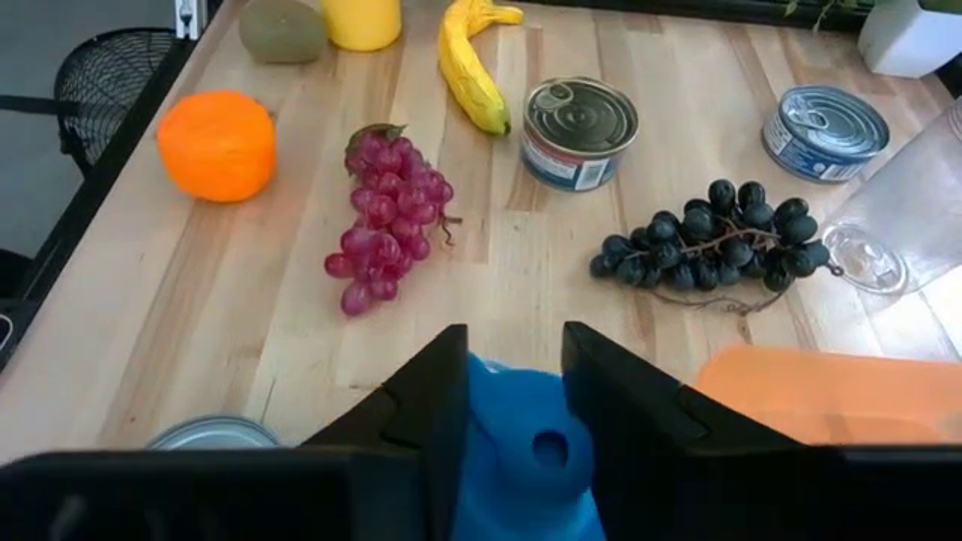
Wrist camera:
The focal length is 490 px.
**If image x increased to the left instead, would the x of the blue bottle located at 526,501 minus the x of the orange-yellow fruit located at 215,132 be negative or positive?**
negative

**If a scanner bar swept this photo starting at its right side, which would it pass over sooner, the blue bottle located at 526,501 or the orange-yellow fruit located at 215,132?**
the blue bottle

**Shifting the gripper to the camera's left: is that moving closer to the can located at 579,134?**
no

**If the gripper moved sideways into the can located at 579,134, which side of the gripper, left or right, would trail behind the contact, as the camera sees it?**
left

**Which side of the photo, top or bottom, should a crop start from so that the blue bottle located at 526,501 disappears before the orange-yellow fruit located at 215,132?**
bottom

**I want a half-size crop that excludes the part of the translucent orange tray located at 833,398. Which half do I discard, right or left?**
right

